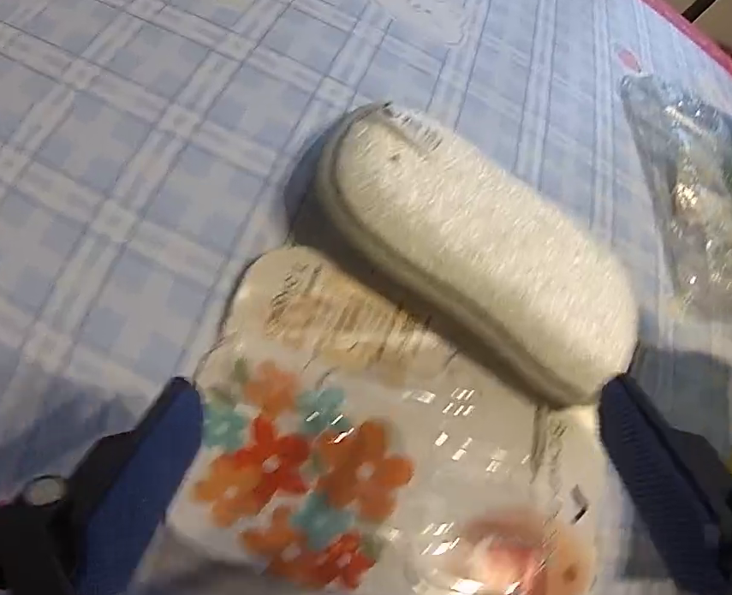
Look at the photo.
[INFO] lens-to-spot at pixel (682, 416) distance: 236mm
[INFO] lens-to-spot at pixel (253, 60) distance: 216mm
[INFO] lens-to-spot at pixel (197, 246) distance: 181mm
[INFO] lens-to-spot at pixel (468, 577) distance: 161mm
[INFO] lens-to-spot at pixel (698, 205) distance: 272mm
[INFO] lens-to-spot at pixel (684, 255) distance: 274mm
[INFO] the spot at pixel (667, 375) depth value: 242mm
